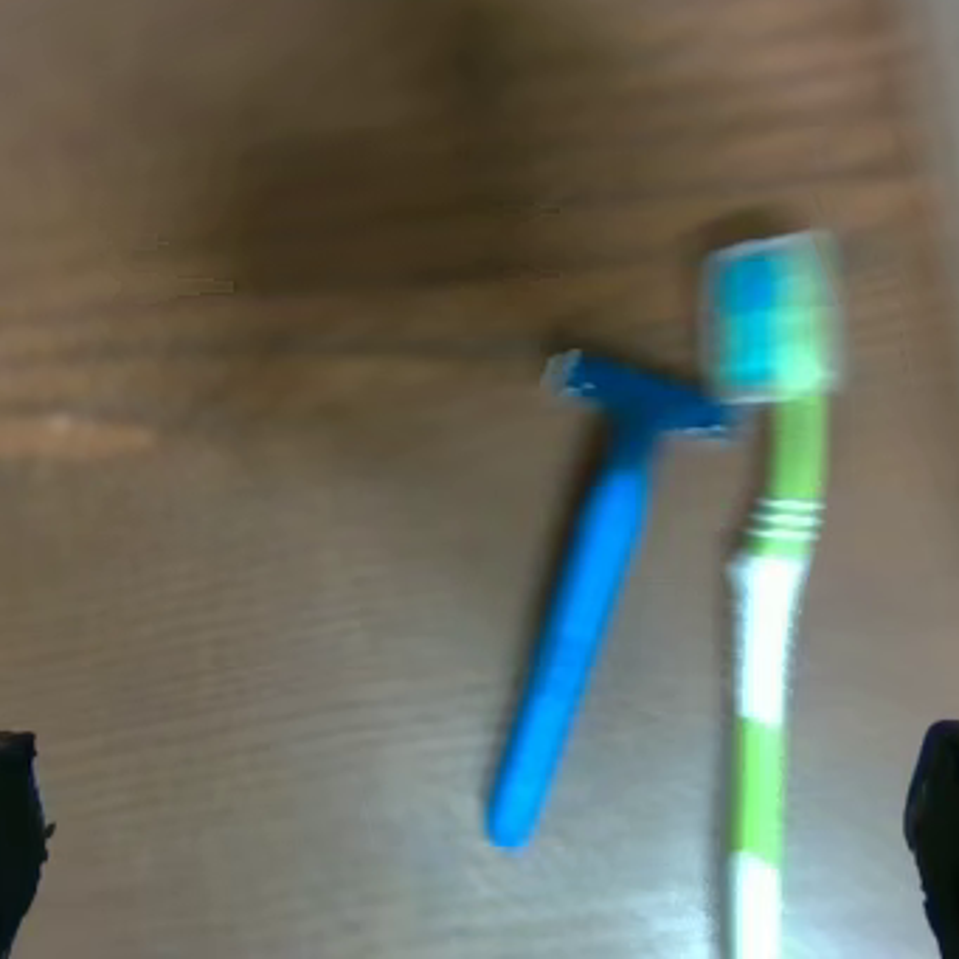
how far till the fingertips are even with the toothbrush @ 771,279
The toothbrush @ 771,279: 128 mm.
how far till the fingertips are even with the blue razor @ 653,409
The blue razor @ 653,409: 124 mm.
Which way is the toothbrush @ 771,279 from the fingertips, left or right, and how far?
70 mm right to line up with the toothbrush @ 771,279.
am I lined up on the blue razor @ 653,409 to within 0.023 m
No
